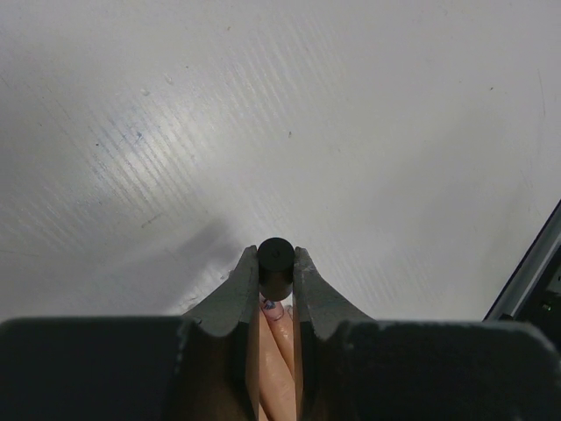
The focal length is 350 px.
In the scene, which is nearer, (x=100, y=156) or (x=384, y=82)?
(x=100, y=156)

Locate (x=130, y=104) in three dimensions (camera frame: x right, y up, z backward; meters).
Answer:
(-0.064, 0.046, -0.143)

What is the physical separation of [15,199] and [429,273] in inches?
10.44

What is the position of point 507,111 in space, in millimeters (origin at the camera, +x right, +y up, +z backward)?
(204, 94, -308)

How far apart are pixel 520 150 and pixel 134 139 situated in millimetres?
347

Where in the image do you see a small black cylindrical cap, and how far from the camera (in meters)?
(274,253), 0.133 meters

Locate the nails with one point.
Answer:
(269,304)

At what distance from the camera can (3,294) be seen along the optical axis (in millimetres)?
127

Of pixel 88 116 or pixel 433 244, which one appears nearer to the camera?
pixel 88 116

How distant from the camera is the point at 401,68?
0.745 feet

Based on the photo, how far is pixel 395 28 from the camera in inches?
8.69

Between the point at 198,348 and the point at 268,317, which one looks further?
the point at 268,317

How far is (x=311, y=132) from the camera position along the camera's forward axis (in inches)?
7.64

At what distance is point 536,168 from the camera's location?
35.3 centimetres

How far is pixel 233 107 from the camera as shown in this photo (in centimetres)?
16.7

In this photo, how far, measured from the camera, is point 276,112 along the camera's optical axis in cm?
18.1

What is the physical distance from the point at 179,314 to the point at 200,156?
7.6 cm

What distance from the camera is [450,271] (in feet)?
0.944

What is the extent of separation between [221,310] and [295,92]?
0.453ft
